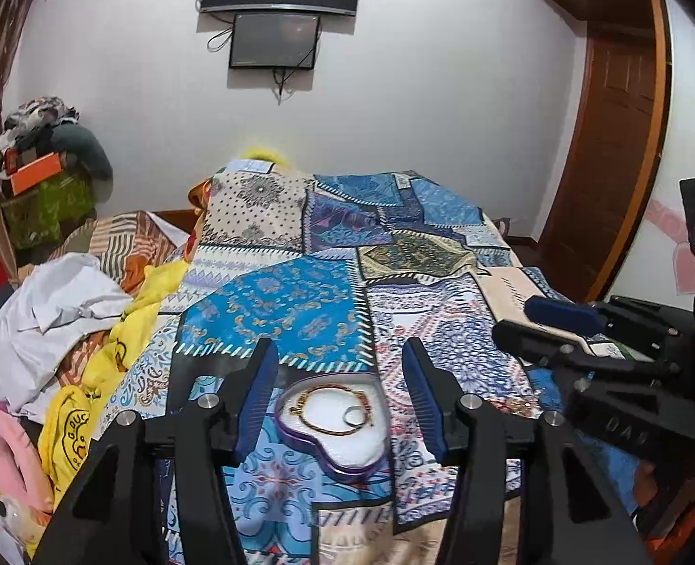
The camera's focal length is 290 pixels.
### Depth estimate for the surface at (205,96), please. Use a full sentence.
The estimated depth of the surface at (205,96) from the camera is 107.4 centimetres.

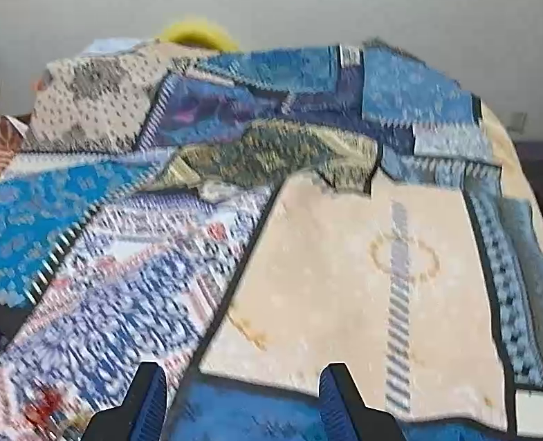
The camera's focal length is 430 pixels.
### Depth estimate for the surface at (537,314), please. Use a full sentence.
The estimated depth of the surface at (537,314) from the camera is 24.7 centimetres.

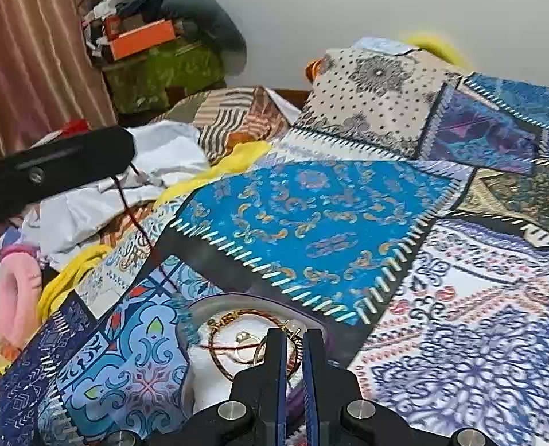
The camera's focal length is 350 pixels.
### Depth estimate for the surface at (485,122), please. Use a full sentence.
The estimated depth of the surface at (485,122) from the camera is 51.4 centimetres.

